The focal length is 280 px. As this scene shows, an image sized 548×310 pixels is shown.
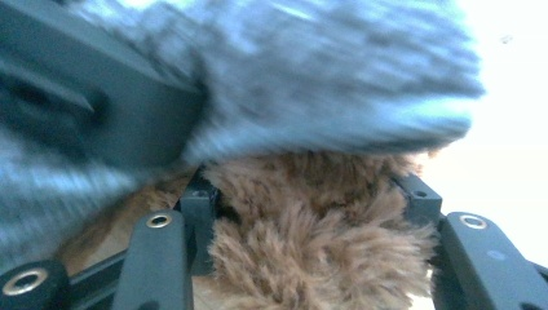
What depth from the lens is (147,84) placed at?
3.09 inches

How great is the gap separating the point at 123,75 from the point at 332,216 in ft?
0.239

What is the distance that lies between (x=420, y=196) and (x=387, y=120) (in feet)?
0.077

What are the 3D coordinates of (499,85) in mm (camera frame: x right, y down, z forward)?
(186, -57, 229)

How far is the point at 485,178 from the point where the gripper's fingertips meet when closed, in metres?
0.126

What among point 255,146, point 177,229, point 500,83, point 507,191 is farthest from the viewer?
point 500,83

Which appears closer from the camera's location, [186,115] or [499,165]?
[186,115]

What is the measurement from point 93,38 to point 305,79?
0.205 feet

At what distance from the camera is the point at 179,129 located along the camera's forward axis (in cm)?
8.9

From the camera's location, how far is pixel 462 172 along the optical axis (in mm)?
168

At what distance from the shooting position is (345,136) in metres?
0.086

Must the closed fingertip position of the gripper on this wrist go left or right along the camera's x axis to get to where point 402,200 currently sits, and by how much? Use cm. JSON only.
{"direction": "right", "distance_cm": 2.8}

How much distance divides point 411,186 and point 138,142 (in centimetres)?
8.2

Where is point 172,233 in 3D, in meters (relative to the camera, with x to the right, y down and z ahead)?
(-0.024, 0.019, 0.067)

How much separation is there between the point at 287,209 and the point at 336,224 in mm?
15

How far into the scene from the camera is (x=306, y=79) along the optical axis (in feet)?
0.272

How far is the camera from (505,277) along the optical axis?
54mm

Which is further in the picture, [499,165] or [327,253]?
[499,165]

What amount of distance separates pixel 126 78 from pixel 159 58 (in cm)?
1.5

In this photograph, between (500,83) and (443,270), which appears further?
(500,83)

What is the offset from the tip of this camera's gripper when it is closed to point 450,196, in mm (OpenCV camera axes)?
(91, 15, 45)

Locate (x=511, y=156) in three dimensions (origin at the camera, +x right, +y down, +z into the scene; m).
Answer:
(0.148, 0.001, 0.173)

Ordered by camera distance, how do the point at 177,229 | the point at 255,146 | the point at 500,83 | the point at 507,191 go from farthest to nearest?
the point at 500,83 > the point at 507,191 > the point at 255,146 > the point at 177,229

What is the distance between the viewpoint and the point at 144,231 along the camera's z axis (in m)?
0.067

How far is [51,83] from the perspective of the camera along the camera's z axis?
0.260 feet

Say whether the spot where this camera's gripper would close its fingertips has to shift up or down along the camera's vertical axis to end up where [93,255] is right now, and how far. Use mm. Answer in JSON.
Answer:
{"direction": "down", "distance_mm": 40}

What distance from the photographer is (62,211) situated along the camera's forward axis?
0.342ft
